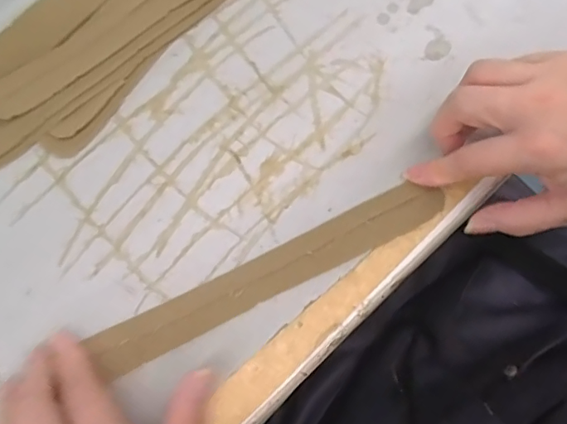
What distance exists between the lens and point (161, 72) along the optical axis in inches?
14.05

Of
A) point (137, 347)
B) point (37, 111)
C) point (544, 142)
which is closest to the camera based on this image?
point (544, 142)

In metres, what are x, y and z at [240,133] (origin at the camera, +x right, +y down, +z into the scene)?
(-0.028, -0.051, 0.346)

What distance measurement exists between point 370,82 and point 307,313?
0.158 metres

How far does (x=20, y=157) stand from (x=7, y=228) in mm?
45

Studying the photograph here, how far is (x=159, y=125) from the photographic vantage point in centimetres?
34.8

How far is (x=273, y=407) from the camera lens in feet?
0.989

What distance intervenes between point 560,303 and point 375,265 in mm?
161

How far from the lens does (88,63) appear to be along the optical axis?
0.347 m

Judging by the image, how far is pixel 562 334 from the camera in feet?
1.178

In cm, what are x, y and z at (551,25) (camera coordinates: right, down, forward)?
(18.3, -12.8, 36.5)

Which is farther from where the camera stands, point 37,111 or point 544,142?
point 37,111

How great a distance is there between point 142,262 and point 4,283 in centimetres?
8.4

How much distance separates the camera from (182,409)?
0.277 meters

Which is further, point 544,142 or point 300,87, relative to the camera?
point 300,87

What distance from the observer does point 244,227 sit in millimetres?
330

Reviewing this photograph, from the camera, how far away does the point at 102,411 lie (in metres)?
0.276

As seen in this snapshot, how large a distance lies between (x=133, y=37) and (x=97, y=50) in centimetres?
2.4

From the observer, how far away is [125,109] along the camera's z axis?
0.349 meters

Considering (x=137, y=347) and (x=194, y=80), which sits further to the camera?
(x=194, y=80)

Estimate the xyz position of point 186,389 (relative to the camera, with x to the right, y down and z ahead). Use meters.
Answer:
(-0.051, 0.093, 0.281)

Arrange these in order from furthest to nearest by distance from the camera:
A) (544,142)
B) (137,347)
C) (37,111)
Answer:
(37,111)
(137,347)
(544,142)

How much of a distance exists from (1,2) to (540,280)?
17.22 inches
